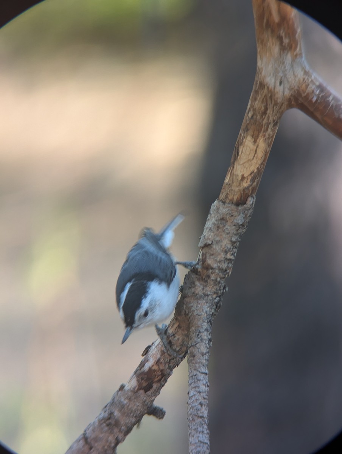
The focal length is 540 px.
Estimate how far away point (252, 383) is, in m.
0.620
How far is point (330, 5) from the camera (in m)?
0.356
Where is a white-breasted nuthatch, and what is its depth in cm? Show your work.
Location: (149, 281)
Edges: (123, 342), (179, 214)
Apparent size = √((179 − 123)² + (342 − 214)²) = 140 px
Physical size ≈ 11.0 cm
Depth = focal length × physical size / apparent size = 540 × 11.0 / 140 = 42.4 cm
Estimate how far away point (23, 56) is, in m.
0.562
